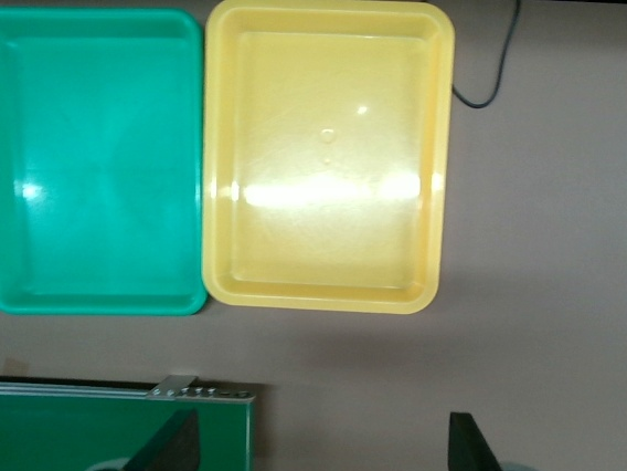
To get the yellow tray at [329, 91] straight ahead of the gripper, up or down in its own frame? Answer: up
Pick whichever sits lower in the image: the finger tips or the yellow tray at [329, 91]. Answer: the finger tips
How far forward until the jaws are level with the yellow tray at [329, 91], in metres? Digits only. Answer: 0.348
